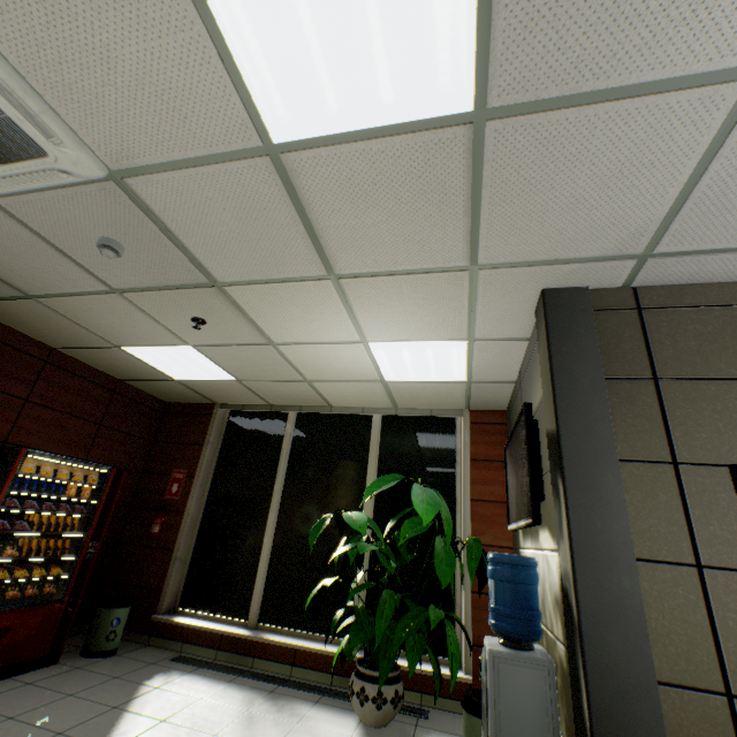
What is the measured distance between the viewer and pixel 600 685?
1689 mm

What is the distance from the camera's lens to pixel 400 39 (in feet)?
4.55

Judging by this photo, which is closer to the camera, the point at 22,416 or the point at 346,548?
the point at 346,548

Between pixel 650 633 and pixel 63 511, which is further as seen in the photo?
pixel 63 511

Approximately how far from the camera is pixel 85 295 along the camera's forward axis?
11.0 feet

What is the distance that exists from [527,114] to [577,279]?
1.26 m

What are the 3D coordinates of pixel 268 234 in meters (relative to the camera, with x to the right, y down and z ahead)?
(-0.65, -0.87, 2.39)

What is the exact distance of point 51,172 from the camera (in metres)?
2.04

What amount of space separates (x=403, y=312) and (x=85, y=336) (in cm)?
366

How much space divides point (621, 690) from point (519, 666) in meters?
0.54

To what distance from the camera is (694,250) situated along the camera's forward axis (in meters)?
2.18

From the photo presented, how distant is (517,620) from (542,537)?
28.2 inches

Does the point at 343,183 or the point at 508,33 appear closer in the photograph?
the point at 508,33

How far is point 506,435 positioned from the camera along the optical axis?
4.87m

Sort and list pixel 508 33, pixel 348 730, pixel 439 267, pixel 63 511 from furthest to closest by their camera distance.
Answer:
1. pixel 63 511
2. pixel 348 730
3. pixel 439 267
4. pixel 508 33

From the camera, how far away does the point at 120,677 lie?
3.76 metres

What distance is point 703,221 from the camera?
1.98m

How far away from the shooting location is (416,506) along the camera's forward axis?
11.4 feet

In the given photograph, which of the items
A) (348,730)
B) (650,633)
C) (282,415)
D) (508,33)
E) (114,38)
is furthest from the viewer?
(282,415)

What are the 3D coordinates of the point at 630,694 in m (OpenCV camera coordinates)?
(1.18, 1.47, 1.66)

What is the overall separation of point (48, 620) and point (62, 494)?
1243 millimetres

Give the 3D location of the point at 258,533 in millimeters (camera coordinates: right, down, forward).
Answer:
(-1561, 2346, 5230)

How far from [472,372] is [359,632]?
2761 millimetres
